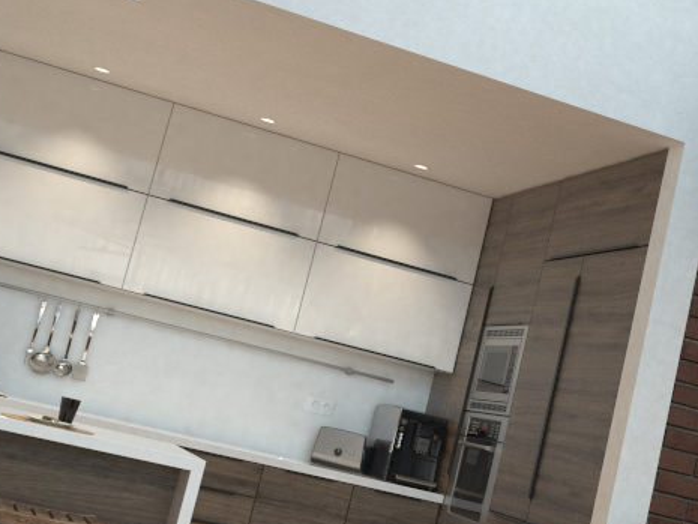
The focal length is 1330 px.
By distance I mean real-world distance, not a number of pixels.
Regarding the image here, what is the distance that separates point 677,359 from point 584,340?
56 cm

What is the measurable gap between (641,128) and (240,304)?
2453mm

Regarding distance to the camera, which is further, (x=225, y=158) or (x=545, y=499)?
(x=225, y=158)

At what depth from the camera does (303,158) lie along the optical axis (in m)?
6.77

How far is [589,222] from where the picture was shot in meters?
5.70

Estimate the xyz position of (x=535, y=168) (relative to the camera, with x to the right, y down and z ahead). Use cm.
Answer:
(86, -43, 608)

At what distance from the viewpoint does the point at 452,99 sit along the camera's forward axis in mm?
5246

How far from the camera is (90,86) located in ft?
21.4

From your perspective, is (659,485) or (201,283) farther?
(201,283)

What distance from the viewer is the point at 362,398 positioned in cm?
710

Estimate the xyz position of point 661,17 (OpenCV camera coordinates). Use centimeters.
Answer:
(120, -94, 500)

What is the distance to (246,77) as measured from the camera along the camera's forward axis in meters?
5.74

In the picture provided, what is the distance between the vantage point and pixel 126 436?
5.00m

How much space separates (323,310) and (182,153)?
104 cm

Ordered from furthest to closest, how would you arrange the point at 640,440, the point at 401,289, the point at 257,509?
1. the point at 401,289
2. the point at 257,509
3. the point at 640,440

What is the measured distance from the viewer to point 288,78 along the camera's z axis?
5.58 meters

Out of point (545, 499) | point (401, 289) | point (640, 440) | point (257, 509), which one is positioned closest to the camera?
point (640, 440)

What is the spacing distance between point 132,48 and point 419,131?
1283mm

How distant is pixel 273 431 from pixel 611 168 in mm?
2390

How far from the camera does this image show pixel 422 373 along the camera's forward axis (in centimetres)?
719

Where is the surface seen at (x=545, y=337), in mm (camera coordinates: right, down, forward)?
(866, 332, 5833)

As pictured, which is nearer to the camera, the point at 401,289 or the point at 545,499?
the point at 545,499

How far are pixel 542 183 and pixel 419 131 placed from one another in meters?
0.78
